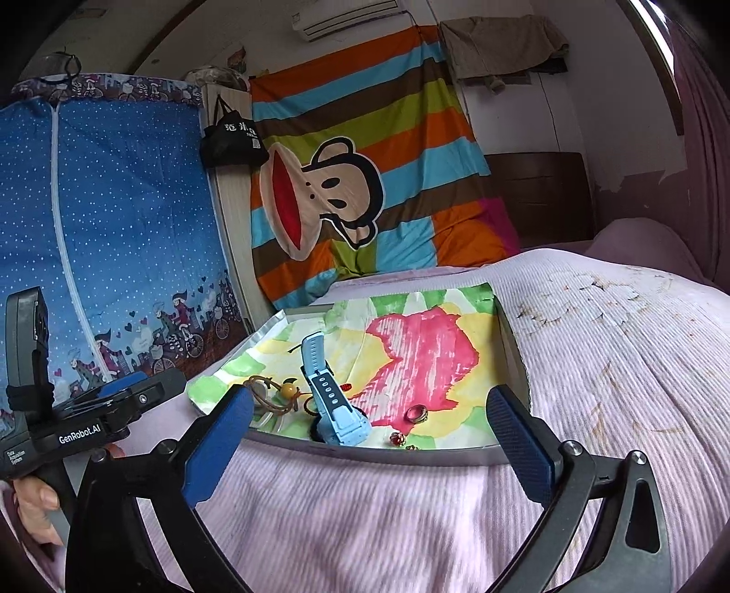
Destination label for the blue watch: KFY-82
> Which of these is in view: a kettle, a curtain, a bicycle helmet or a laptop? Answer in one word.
Curtain
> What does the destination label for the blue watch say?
The destination label for the blue watch says KFY-82.
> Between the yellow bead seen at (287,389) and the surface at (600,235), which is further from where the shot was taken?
The surface at (600,235).
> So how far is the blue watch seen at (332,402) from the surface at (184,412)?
Roughly 22.2 cm.
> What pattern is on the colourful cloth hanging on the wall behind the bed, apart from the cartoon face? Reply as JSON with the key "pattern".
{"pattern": "stripes"}
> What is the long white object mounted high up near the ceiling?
It is a wall-mounted air conditioner.
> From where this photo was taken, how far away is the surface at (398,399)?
Roughly 27.4 cm.
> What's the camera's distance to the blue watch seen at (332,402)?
Roughly 22.1 cm.
